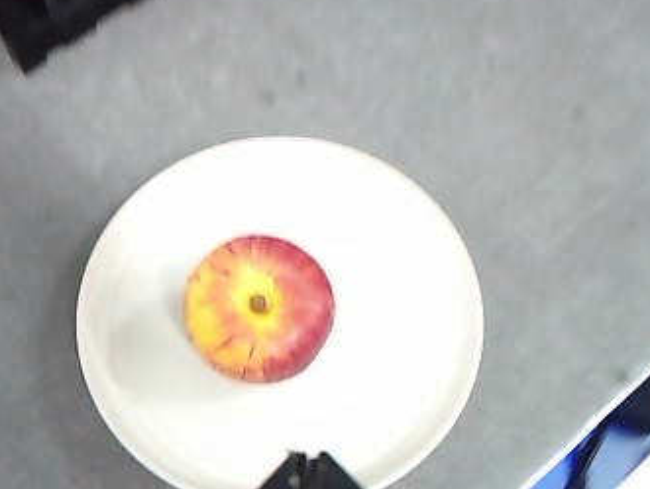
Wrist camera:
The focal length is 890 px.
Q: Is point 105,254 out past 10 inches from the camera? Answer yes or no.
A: Yes.
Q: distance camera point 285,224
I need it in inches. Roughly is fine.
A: Approximately 19 inches.
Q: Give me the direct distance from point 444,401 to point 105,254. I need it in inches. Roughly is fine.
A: Approximately 7 inches.
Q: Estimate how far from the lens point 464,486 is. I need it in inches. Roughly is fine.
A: Approximately 17 inches.
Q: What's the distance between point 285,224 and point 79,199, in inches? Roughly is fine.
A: Approximately 4 inches.
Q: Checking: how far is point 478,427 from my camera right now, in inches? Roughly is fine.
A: Approximately 17 inches.
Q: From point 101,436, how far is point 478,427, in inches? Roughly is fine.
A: Approximately 7 inches.
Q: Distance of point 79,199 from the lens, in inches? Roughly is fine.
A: Approximately 19 inches.
